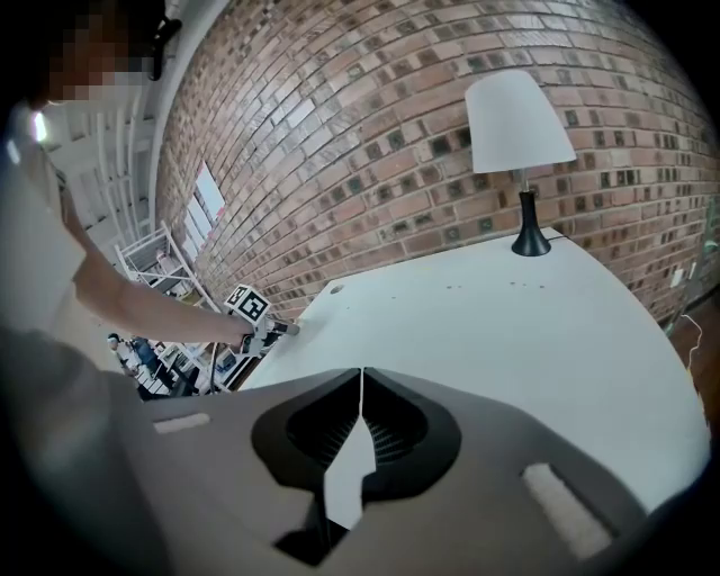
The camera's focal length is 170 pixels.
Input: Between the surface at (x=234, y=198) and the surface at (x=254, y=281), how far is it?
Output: 20.8 inches.
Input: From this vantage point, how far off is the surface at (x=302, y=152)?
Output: 18.3 inches.
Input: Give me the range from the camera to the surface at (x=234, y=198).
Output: 26.5 inches.
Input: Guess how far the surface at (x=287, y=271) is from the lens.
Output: 32.4 inches.
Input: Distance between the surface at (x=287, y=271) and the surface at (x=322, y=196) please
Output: 17.4 inches.
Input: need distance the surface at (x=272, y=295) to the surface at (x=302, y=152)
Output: 32.5 inches.
